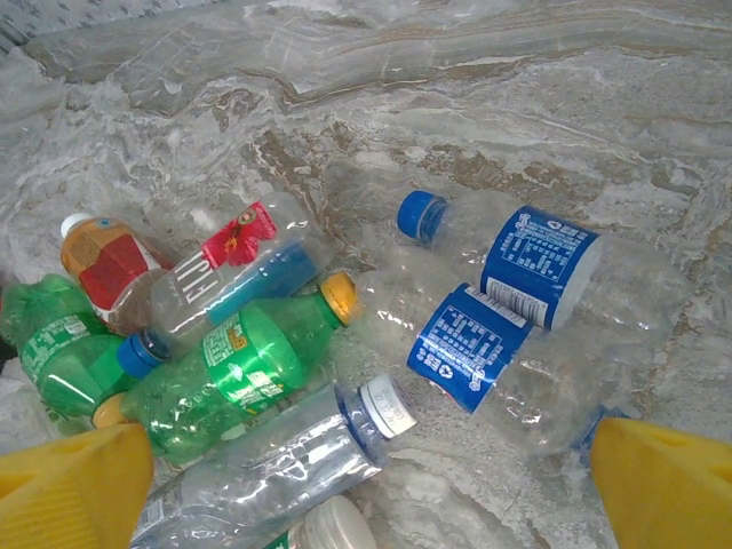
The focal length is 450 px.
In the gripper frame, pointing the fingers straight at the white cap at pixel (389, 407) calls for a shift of 1.1 cm right and 8.9 cm down.
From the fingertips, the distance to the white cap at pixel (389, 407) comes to 14.2 cm.
